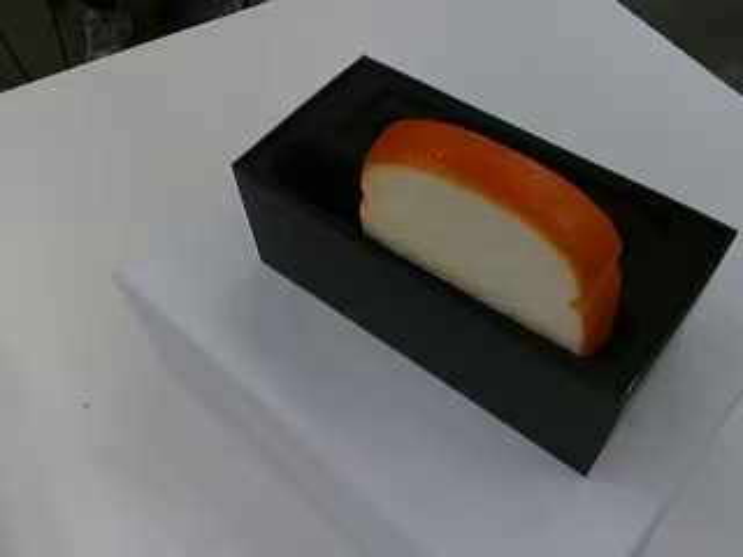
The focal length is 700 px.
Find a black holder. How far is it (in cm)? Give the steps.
Position in the image: (439, 337)
Endpoints: (286, 119), (658, 352)
Size in pixels = √((658 − 286)² + (352 − 119)²) = 439 px
Actual size ≈ 19.1 cm
Depth = focal length × actual size / size in pixels = 700 × 19.1 / 439 = 30.5 cm
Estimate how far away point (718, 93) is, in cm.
57.8
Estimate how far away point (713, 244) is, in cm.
28.1
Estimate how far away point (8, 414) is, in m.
0.445
